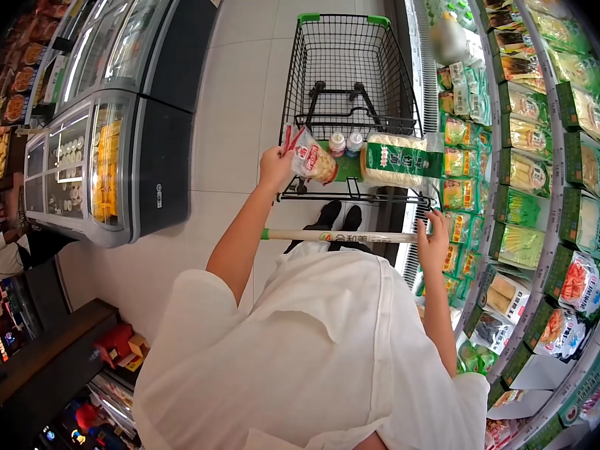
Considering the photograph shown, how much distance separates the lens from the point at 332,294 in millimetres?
322

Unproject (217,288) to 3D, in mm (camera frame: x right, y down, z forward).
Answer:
(-119, 91, 313)

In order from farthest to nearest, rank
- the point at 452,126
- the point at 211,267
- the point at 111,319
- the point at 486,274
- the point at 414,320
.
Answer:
the point at 111,319, the point at 452,126, the point at 486,274, the point at 211,267, the point at 414,320

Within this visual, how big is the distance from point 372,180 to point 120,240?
127.6 cm

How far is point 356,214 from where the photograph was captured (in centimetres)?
150.2

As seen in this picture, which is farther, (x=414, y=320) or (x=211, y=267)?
(x=211, y=267)

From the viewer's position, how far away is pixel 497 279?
0.57m

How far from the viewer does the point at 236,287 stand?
1.409 feet

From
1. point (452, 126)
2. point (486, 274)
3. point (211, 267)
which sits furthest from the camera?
point (452, 126)

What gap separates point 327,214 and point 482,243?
101.0cm

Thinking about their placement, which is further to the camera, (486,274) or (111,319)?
(111,319)

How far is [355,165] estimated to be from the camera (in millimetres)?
782

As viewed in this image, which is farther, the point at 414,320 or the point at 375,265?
the point at 375,265

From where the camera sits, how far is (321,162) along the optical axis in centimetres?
70.6

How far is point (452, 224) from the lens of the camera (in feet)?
3.01

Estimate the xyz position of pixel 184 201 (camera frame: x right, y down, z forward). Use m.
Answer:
(-0.920, -0.197, 1.689)

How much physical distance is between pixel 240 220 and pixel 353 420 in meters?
0.41

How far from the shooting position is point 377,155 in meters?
0.64

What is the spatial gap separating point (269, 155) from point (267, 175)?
69 mm

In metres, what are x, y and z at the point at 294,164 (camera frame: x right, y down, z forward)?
(-0.014, -0.172, 0.650)

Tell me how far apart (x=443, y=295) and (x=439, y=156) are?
0.39 metres

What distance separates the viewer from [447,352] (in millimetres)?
381

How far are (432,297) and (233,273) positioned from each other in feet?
1.46
